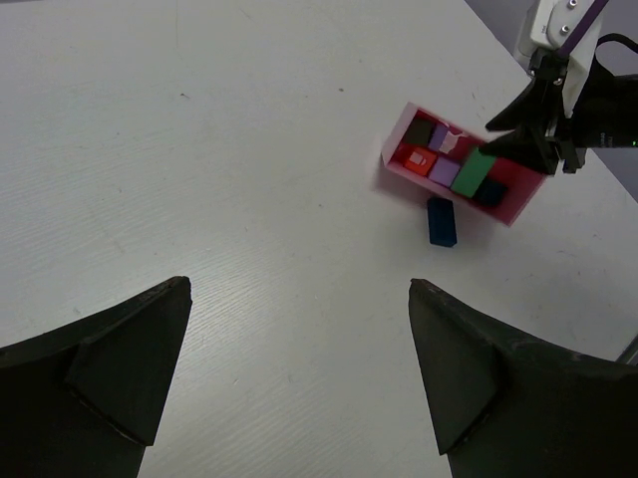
Query: From the camera's perspective, does the hand sit right or left of the blue block near x=442, y=224?
[1] right
[2] left
Result: 2
Query: Looking at this image, would you say the gripper sits to the right of the dark block near x=420, y=131?
[1] No
[2] Yes
Result: 1
Query: In the camera image, which side of the green block near x=477, y=166 is the hand on: right or left?
[1] left
[2] right
Result: 1
Query: The blue block near x=442, y=224 won't move. To reach it, does the dark block near x=420, y=131 go up or down in the image?
[1] down
[2] up
Result: 1
Query: gripper needs to line up with the purple block near x=444, y=171. which way should it move sideways, left or right?
[1] left
[2] right
Result: 2
